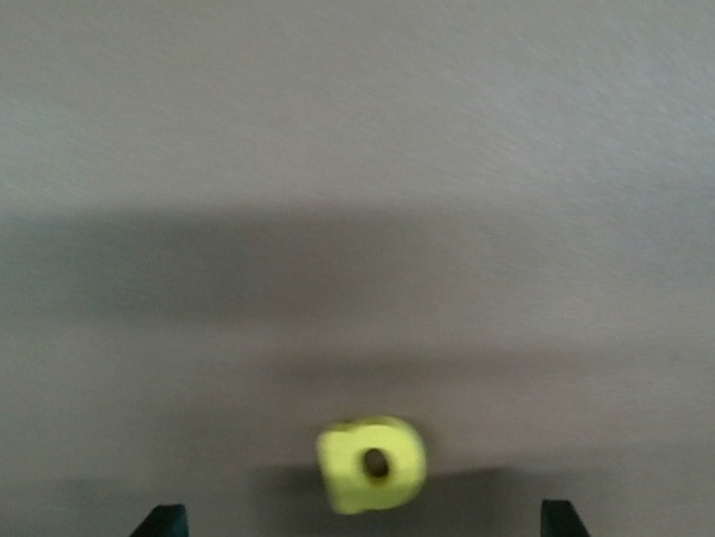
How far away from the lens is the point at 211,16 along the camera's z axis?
15.2 cm

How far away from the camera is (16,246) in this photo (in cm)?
16.4

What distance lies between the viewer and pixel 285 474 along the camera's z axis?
16.8 centimetres

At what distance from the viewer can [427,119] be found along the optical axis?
15.2 cm

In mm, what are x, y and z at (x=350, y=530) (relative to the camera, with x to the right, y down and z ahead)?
(-2, 75, 169)

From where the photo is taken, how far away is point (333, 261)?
0.159 m

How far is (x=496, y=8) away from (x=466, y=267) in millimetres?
65

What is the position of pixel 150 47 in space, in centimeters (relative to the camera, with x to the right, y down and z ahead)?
(-5.1, -5.5, 15.4)

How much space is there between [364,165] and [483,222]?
0.034m

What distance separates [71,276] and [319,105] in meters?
0.080

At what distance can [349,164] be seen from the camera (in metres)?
0.155

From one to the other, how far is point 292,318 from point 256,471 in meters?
0.045

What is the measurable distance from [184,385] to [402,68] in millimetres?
102

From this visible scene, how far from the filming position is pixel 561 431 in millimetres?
160

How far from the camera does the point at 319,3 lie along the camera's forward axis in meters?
0.150

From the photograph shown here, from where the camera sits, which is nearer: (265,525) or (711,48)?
(711,48)

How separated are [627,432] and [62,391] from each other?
0.514 ft

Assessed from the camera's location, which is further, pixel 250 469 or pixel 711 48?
pixel 250 469

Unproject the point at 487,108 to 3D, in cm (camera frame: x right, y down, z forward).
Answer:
(3.3, -4.0, 15.1)

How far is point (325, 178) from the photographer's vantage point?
15.6 centimetres
